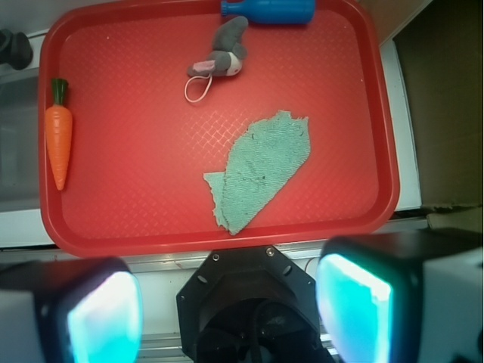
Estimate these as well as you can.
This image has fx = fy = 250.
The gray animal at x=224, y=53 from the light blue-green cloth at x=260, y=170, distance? Approximately 13.3 centimeters
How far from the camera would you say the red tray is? Approximately 28.6 centimeters
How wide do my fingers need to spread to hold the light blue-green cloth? Approximately 7.3 centimeters
